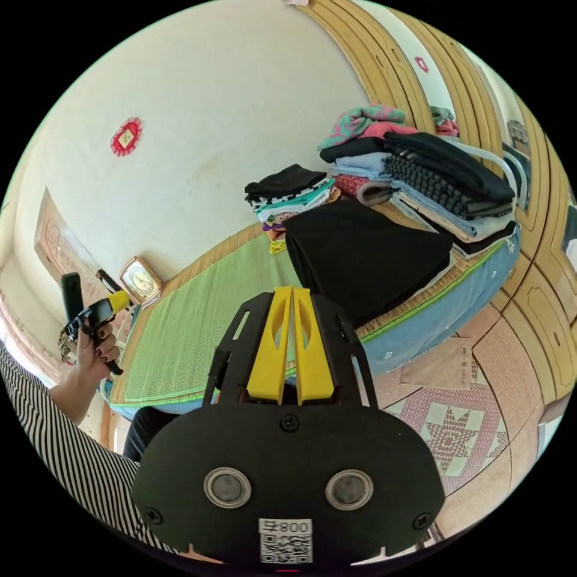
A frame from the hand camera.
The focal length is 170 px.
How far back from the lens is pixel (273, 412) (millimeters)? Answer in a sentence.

Looking through the camera, pixel (273, 412) is about 47 millimeters away.

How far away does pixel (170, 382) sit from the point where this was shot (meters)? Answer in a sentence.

Pixel (170, 382) has a depth from the camera of 0.465 meters.

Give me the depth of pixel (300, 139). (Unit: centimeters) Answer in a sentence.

Measured from the camera, pixel (300, 139) is 78.9 centimeters away.

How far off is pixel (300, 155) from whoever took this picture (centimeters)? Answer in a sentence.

From the lens, pixel (300, 155) is about 86.3 centimeters away.

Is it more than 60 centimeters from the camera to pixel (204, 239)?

Yes

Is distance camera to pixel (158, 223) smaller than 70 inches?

Yes

